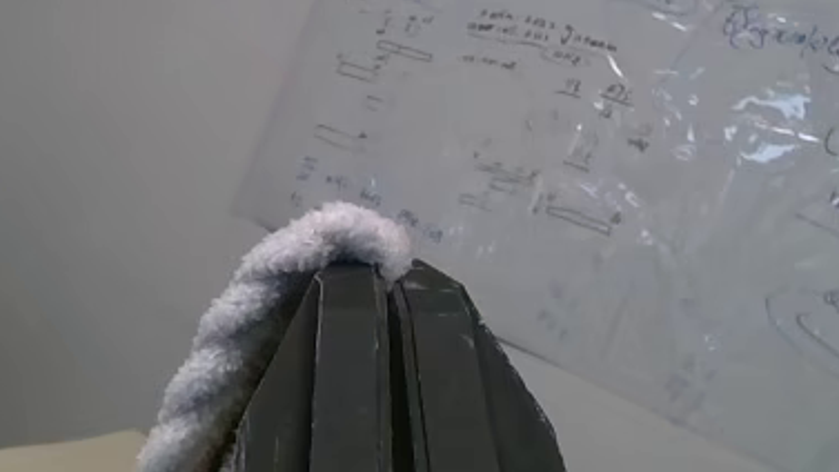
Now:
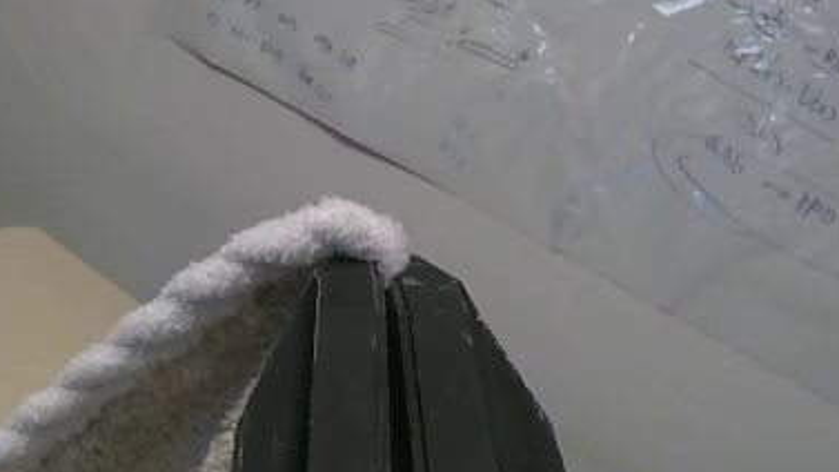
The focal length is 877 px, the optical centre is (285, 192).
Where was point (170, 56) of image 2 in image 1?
[255, 239]
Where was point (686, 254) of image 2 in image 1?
[821, 419]
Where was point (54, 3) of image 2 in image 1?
[140, 193]
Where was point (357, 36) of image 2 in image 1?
[442, 209]
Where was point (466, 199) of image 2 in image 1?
[572, 369]
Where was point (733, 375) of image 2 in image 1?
out of view
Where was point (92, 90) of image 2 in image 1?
[180, 276]
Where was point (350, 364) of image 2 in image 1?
on the gripper
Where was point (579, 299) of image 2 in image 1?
out of view
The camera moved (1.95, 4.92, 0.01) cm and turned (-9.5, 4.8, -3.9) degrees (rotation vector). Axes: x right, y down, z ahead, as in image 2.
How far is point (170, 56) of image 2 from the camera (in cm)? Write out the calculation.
Same point in image 1: (255, 239)
Lens distortion: small
Corrected for the turn = (255, 239) rotated by (9.5, -4.8, 3.9) degrees = (182, 88)
Parallax in y = 88 - 56 = 32 px
Pixels from centre = 88 - 192 = -104 px
Depth = (focal length * move down - pixels from centre * move ahead) / parallax = (877 * 4.92 - (-104) * 0.01) / 32 = (4314.84 - (-1.04)) / 32 = 4315.88 / 32 = 134.9 cm
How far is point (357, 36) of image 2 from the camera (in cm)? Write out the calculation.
Same point in image 1: (442, 209)
Lens distortion: small
Corrected for the turn = (442, 209) rotated by (9.5, -4.8, 3.9) degrees = (372, 72)
Parallax in y = 72 - 36 = 36 px
Pixels from centre = 72 - 192 = -120 px
Depth = (focal length * move down - pixels from centre * move ahead) / parallax = (877 * 4.92 - (-120) * 0.01) / 36 = (4314.84 - (-1.2)) / 36 = 4316.04 / 36 = 119.9 cm
